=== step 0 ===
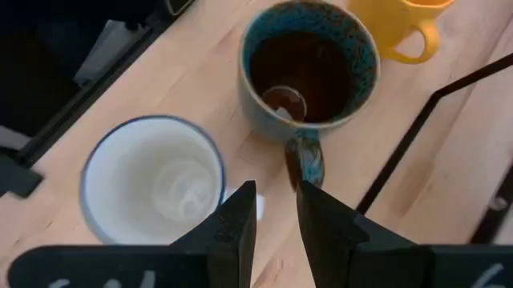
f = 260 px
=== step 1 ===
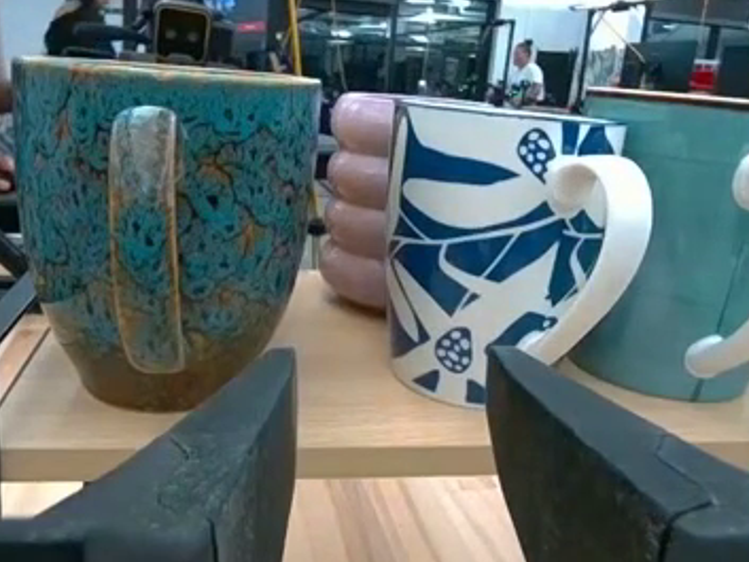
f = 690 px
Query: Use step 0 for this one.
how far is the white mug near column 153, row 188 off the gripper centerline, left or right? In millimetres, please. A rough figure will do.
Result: 106 mm left
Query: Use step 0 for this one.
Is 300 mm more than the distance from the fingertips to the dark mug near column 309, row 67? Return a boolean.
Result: True
